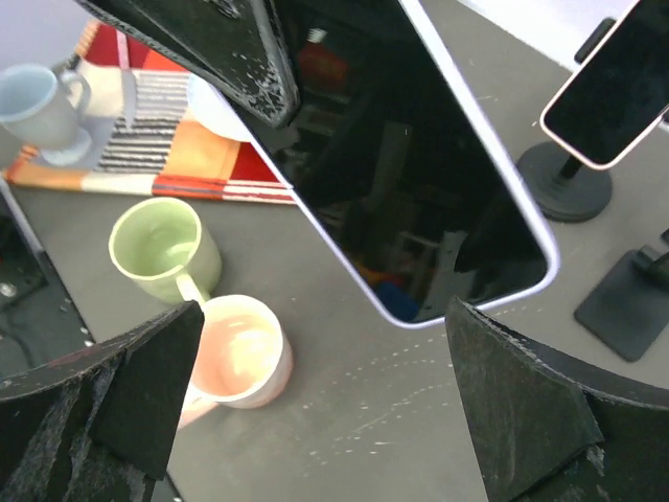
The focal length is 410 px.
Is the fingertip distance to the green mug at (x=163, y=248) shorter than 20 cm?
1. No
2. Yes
1. No
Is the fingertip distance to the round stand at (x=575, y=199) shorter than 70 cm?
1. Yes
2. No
1. Yes
